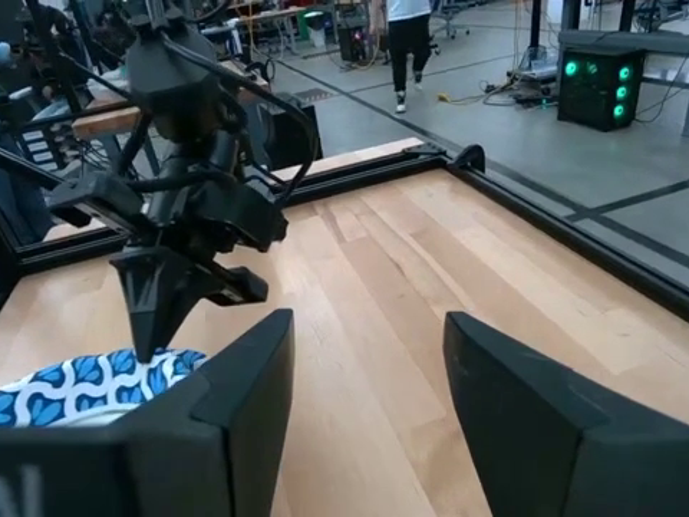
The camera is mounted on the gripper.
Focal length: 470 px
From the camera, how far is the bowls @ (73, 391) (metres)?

That's 0.357 metres.

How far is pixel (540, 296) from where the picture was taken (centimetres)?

It's roughly 50.5 centimetres from the lens.

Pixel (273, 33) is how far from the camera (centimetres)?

643.4 centimetres or so.

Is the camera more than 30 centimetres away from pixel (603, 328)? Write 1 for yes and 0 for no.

1

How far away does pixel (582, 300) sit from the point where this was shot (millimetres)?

Roughly 489 millimetres from the viewpoint.

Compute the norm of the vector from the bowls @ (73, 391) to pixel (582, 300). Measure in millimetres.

I get 483 millimetres.

